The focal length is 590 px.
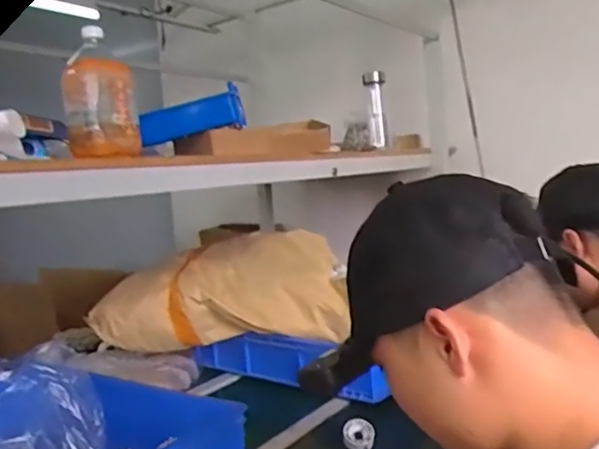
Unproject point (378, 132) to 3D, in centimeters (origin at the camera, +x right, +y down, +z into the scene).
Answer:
(21.7, -25.0, 159.9)

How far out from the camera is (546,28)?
1291 mm

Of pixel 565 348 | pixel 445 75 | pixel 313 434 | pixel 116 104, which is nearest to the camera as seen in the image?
pixel 565 348

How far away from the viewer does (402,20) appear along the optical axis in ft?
5.30

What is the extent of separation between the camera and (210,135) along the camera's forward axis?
1054mm

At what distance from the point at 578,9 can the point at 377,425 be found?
3.266 feet

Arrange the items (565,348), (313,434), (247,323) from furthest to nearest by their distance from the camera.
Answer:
(247,323) > (313,434) > (565,348)

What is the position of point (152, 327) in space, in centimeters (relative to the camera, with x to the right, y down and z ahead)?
(-35.7, 25.0, 142.6)

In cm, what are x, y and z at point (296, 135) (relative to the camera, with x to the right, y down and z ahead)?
(-0.7, -17.7, 116.4)

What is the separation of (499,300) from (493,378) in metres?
0.06

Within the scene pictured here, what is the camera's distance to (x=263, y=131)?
3.670 ft

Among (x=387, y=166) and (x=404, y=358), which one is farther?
(x=387, y=166)

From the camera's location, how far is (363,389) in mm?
1217

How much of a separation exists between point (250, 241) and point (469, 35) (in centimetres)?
68.7

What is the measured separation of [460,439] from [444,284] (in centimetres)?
13.5

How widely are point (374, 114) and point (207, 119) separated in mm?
614

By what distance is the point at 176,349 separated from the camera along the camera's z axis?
1.57 meters

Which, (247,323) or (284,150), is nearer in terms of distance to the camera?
(284,150)

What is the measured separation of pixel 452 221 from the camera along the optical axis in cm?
47.2

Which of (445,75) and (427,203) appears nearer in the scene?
(427,203)

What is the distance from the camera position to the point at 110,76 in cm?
85.3

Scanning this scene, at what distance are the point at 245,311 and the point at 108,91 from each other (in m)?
0.72

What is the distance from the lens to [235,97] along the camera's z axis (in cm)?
108.2
